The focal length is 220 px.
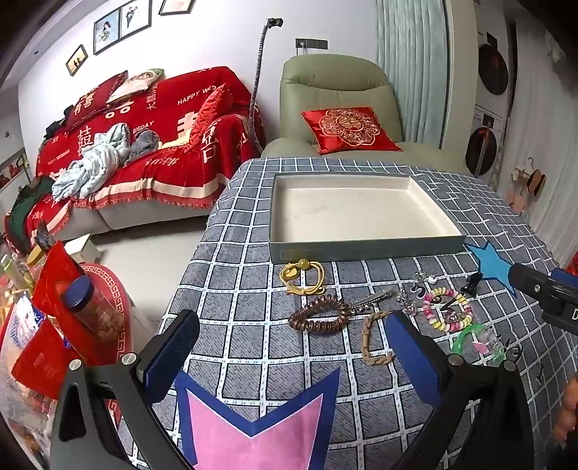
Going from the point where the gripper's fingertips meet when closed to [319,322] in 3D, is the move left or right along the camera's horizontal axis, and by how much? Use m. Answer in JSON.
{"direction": "right", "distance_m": 0.026}

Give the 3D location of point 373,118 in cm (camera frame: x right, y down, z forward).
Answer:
(44.7, -70.7, 101.8)

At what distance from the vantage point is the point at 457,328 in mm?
186

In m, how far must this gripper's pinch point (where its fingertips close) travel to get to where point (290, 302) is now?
0.108

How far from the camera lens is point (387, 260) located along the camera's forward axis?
27.5 cm

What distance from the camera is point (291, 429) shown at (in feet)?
0.445

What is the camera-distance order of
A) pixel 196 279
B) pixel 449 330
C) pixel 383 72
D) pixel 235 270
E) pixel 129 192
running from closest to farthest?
pixel 449 330, pixel 196 279, pixel 235 270, pixel 129 192, pixel 383 72

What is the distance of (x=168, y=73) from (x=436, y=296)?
2.111 meters

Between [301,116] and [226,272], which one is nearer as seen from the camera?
[226,272]

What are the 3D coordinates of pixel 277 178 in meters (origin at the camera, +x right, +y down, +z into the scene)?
(-0.027, -0.133, 0.414)

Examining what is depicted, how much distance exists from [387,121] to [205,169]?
1.114m

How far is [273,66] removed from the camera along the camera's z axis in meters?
1.277

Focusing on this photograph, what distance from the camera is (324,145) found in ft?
3.123

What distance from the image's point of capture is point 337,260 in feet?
0.906

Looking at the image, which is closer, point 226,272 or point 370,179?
point 226,272

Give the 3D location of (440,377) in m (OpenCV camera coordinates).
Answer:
(0.050, 0.043, 0.053)

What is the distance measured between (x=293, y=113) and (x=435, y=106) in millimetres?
865

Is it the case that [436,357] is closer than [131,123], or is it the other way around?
[436,357]

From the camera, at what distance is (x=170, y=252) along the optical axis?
1128 mm

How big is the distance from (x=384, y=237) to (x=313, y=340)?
18.8 centimetres

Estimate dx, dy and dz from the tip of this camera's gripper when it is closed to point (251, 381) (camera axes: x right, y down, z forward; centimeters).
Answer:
(-3.6, 8.4, 4.0)

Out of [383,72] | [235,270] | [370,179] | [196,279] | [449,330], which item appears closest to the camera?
[449,330]

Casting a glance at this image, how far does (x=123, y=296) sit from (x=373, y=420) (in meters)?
0.622

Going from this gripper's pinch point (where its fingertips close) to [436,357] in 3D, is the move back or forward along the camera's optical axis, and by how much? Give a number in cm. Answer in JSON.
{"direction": "back", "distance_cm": 6.9}

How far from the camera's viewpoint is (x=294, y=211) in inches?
14.24

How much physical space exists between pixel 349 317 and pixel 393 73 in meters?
1.717

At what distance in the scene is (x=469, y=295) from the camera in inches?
8.63
